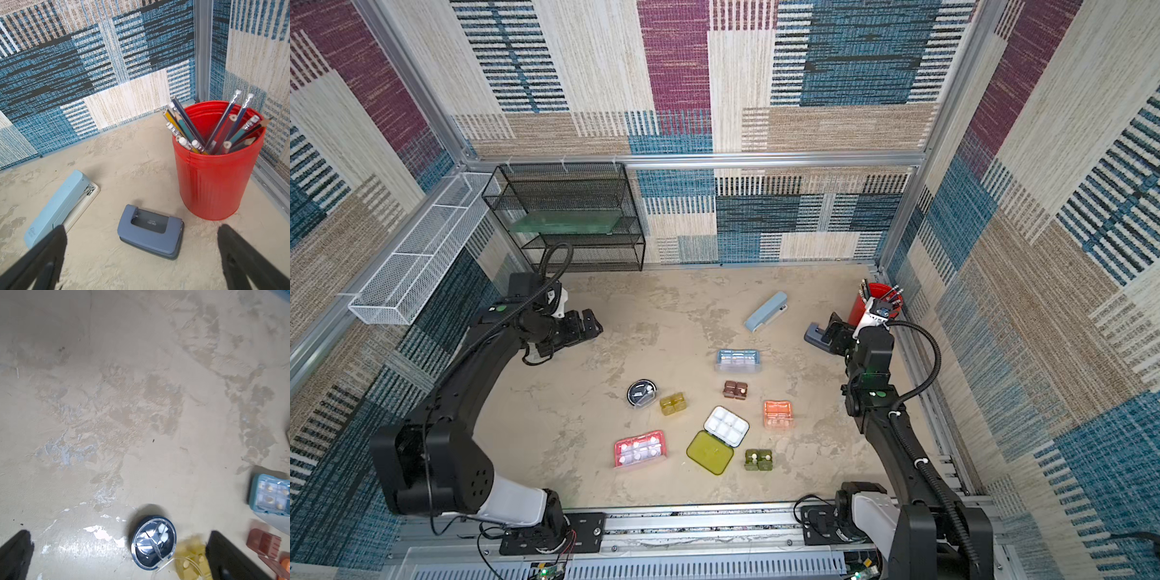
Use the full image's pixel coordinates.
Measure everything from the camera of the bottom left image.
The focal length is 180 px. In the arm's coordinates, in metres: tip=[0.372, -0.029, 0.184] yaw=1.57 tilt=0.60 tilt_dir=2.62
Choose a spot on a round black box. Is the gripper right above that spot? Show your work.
Round black box: pixel (153, 542)
Where the gripper would land: (84, 483)
Error right in the picture ≈ 0.100 m
Error up in the picture ≈ -0.087 m
Picture right, in the arm's axes = (cos(yaw), sin(yaw)) = (cos(1.57), sin(1.57)) = (0.001, 1.000)
Picture up, in the arm's axes = (-sin(yaw), cos(yaw)) = (-1.000, 0.001)
Move = error right · picture right + error up · picture up = 0.100 · (0.001, 1.000) + (-0.087) · (-1.000, 0.001) = (0.087, 0.100) m
Goal = tip + move = (0.372, -0.029) + (0.087, 0.100) = (0.459, 0.071) m
Distance to move = √(0.087² + 0.100²) = 0.133 m
Lined up (within 0.02 m)? 0.133 ≥ 0.02, so no
